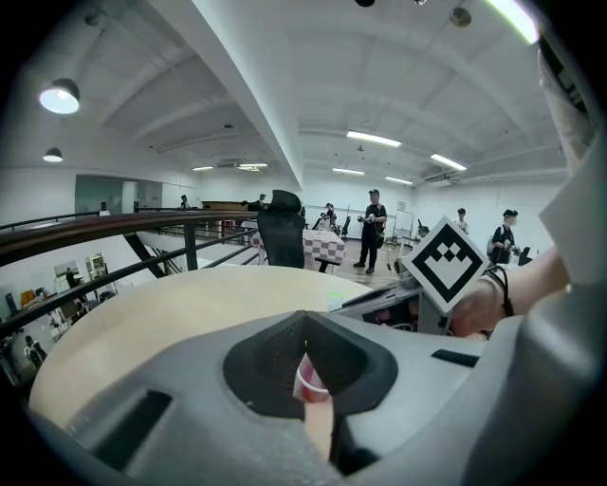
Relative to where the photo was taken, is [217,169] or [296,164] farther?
[217,169]

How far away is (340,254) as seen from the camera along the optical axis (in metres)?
1.638

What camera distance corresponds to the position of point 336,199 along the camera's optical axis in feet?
17.373

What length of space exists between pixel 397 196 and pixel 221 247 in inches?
257.52

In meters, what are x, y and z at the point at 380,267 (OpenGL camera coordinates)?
(1.899, -0.646, -3.302)

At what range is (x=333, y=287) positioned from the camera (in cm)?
57.5

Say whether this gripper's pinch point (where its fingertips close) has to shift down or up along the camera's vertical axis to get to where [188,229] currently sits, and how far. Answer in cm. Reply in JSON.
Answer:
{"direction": "up", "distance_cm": 12.9}

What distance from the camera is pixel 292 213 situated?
1294 mm

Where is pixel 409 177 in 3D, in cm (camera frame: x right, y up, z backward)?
(420.3, 255.4, -473.8)

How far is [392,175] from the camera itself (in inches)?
190.61

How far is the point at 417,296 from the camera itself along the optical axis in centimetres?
11.0

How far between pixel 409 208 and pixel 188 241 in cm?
692.0

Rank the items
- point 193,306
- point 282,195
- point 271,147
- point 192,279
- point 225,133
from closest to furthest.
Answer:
point 193,306 → point 192,279 → point 282,195 → point 271,147 → point 225,133

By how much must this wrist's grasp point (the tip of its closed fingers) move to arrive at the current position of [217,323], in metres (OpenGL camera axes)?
(-0.229, -0.155, -0.193)

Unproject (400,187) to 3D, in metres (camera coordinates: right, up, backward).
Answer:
(3.975, 2.236, -5.084)

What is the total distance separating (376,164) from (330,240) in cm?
498.8

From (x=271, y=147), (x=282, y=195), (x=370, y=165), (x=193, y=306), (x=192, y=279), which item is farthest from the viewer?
(x=370, y=165)

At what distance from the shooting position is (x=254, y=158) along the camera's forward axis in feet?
16.949

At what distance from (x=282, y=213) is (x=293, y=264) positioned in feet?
1.527

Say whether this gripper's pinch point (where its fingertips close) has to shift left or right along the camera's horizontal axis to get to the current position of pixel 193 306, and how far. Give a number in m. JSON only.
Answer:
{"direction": "left", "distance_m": 0.328}

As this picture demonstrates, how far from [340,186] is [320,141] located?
185.0cm

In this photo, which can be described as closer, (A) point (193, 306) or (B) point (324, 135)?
(A) point (193, 306)

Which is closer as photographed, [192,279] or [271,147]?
[192,279]

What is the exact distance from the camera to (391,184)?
509.5cm

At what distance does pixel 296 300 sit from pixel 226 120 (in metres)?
4.694

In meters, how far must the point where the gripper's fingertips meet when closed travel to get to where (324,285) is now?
0.504

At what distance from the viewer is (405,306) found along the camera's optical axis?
11.7cm
